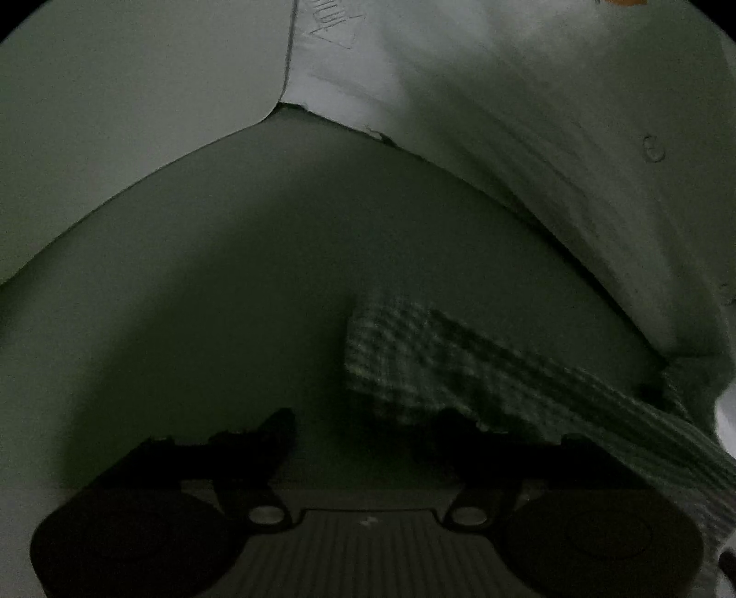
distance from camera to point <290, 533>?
54 millimetres
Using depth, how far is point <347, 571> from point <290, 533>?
14 millimetres
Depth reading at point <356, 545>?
52 millimetres
